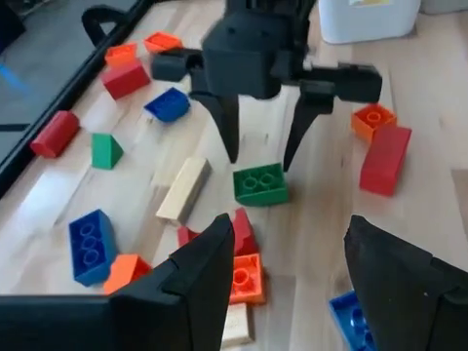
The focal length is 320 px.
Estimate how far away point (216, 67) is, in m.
0.189
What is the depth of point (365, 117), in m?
0.320
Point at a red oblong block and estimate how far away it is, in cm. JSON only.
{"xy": [58, 133], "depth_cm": 39.8}
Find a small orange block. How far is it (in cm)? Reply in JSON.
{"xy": [374, 116], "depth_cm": 31.9}
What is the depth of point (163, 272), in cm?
6.7
